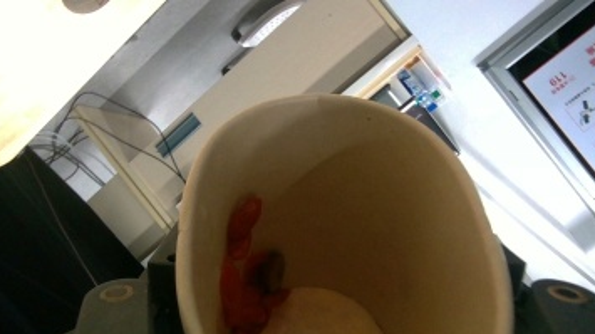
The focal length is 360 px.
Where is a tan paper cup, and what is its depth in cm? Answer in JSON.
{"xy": [372, 222], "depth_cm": 12.8}
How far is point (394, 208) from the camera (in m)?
0.114
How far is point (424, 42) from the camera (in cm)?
129.2
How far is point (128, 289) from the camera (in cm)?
7.1
